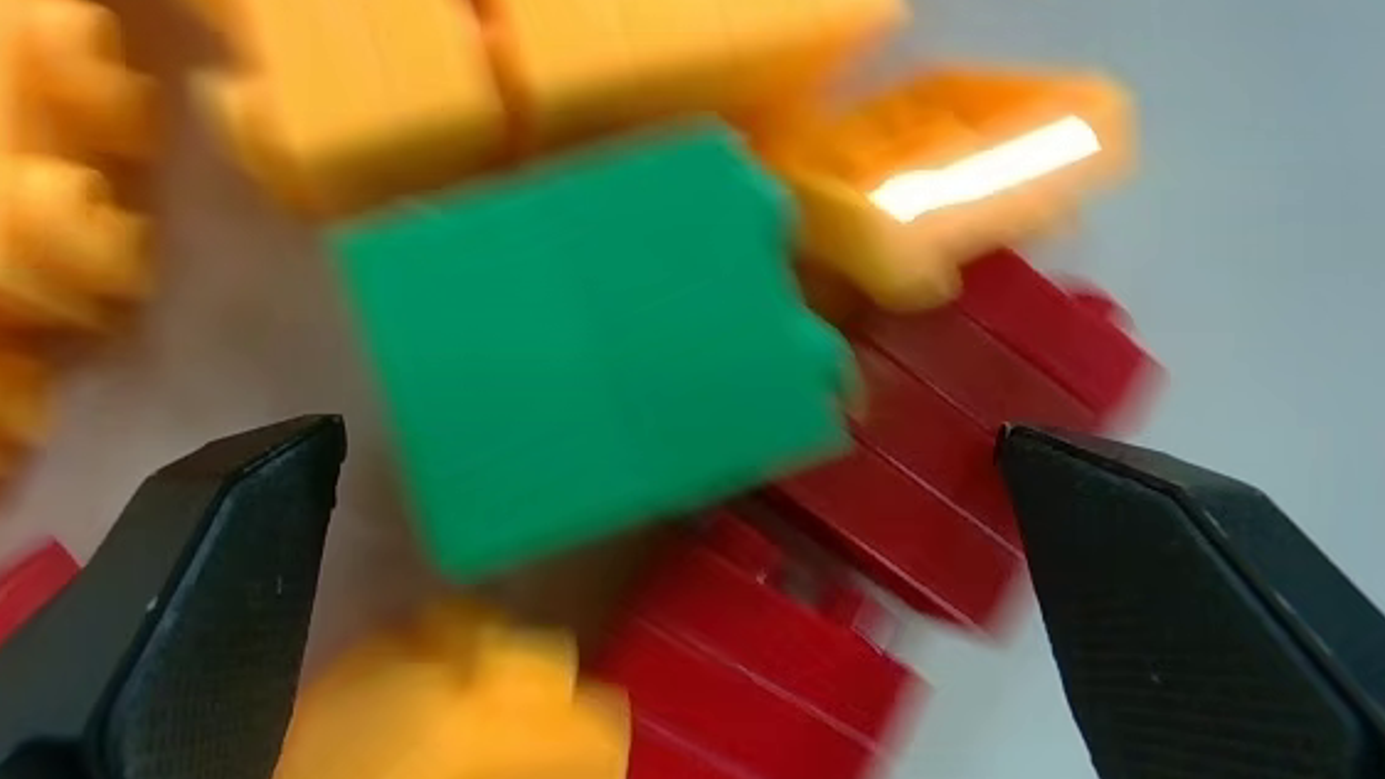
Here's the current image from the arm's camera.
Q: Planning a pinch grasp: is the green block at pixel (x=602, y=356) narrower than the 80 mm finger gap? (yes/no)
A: yes
